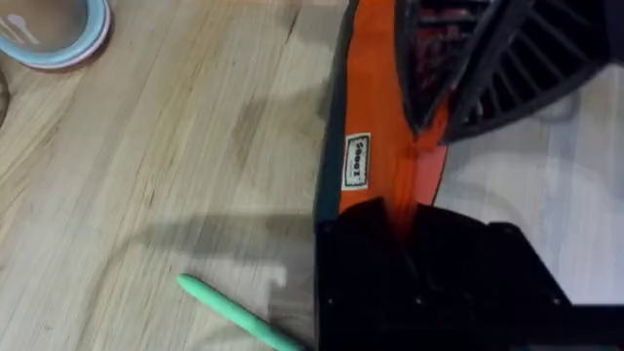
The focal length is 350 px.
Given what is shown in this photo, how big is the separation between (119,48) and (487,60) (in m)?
0.258

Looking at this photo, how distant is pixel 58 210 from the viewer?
0.803 feet

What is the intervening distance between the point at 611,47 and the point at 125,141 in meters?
0.273

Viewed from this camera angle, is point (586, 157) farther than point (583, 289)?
Yes

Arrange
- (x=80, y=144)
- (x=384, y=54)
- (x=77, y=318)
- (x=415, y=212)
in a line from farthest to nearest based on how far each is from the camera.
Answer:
(x=80, y=144), (x=77, y=318), (x=384, y=54), (x=415, y=212)

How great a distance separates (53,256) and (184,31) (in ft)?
0.621

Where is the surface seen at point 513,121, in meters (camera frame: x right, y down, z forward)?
(0.078, -0.022, 0.136)

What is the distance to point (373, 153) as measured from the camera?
0.196 m

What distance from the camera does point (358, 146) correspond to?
0.676 ft

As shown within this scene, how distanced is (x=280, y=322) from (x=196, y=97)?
6.88 inches

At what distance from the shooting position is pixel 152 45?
0.277m

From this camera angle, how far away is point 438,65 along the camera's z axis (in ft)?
0.511

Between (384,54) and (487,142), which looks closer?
(384,54)

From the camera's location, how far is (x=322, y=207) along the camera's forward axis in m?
0.249

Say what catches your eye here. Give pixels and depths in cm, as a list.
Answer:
- bag (375, 127): 19.8 cm
- small white label (357, 161): 20.5 cm

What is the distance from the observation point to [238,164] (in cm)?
26.2

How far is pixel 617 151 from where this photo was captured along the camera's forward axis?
0.958 feet

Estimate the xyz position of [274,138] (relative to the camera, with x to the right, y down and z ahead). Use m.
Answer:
(-0.026, -0.030, 0.269)
